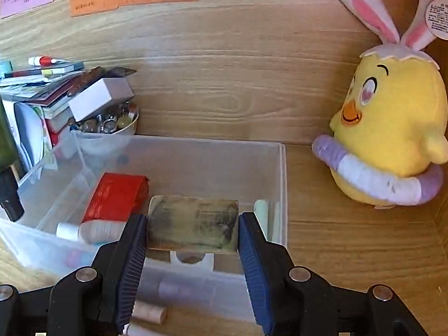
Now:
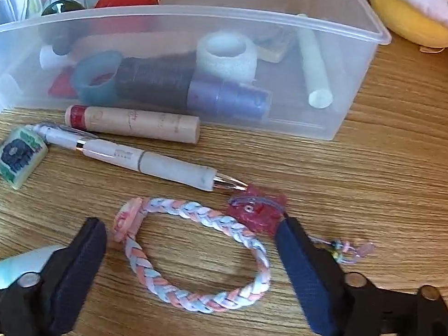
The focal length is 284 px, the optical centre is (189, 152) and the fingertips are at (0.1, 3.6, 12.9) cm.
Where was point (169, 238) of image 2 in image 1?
out of view
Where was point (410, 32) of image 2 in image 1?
[361, 200]
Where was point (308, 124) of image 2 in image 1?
[242, 309]
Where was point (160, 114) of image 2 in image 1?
[140, 303]
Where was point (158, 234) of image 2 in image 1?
out of view
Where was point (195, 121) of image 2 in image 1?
[161, 310]
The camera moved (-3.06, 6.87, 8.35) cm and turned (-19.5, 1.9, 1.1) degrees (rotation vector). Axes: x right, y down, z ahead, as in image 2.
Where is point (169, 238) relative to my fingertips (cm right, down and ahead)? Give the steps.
Match in image 1: out of view, so can't triangulate
Estimated depth ≈ 12.6 cm
Right of the camera ≈ -0.9 cm
Down from the camera ≈ 4.0 cm
Offset = (right, down, depth) - fingertips = (-0.9, 4.0, 12.6) - (0.1, 3.6, 12.9) = (-1.0, 0.4, -0.3) cm
Between the fingers? yes
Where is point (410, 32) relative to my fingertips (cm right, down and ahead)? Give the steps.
Match in image 1: (361, 200)
Lens distortion: too large to triangulate
Estimated depth ≈ 18.9 cm
Right of the camera ≈ 20.7 cm
Down from the camera ≈ -11.2 cm
Offset = (right, down, depth) - fingertips = (20.7, -11.2, 18.9) - (0.1, 3.6, 12.9) = (20.6, -14.8, 6.0) cm
Between the fingers? no
